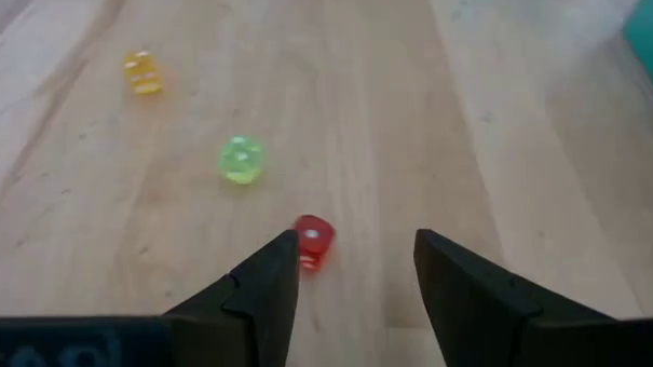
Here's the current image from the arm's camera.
Question: Compute the depth of the tiny red die @ (315, 247) in camera coordinates. [m] Leave out the unit.
Answer: 0.116

Question: In terms of distance to the camera, which is greater: the surface at (451, 146) or the surface at (106, 244)?
Answer: surface at (451, 146)

Question: Find the distance between the surface at (257, 106) and the camera. [m] Leave out the unit.
Answer: 0.162

